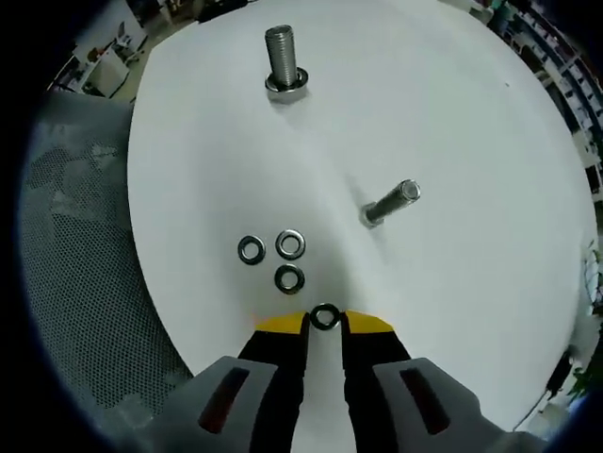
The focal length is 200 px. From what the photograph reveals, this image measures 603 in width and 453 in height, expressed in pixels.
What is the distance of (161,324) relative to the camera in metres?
0.118

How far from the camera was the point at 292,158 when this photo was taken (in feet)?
0.443

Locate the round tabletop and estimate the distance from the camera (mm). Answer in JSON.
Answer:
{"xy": [452, 113], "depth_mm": 145}

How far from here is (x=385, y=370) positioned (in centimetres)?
5.4

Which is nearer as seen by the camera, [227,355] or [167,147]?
[227,355]

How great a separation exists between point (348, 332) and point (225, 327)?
0.091m

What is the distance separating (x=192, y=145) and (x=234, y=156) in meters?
0.047

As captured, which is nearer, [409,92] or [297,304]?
[297,304]

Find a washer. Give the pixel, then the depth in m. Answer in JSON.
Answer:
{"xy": [326, 317], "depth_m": 0.120}

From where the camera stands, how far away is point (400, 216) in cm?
13.0

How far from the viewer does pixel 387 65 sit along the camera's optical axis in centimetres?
15.2

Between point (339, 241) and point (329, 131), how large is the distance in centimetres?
8.1

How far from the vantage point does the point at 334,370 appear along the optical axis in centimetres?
11.5

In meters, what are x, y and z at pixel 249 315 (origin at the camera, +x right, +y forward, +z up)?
(-0.046, 0.120, -0.061)

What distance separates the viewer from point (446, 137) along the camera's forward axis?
0.459 ft

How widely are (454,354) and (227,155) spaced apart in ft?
0.822

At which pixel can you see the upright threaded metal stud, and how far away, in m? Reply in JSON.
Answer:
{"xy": [283, 58], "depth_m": 0.100}

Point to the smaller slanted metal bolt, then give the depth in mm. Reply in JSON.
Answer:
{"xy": [389, 205], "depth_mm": 87}

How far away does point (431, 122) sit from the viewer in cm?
14.2

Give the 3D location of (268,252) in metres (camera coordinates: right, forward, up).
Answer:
(-0.031, 0.126, -0.017)

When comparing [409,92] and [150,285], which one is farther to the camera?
[409,92]
